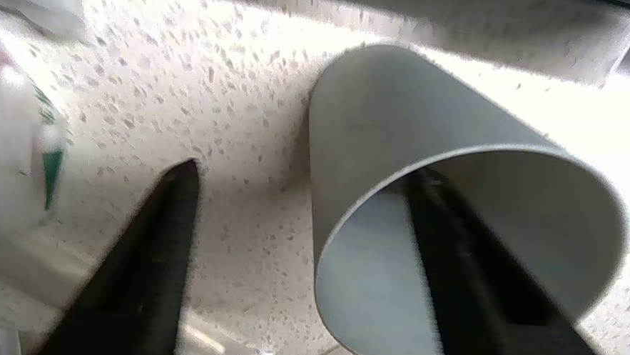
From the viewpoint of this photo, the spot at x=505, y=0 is 20.9 cm away.
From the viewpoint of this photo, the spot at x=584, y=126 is 24.2 cm away.
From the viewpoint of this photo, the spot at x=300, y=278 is 26.6 cm away.
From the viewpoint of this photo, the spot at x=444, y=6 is 20.6 cm away.
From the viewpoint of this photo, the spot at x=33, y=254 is 22.8 cm away.
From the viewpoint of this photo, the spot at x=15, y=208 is 18.8 cm away.
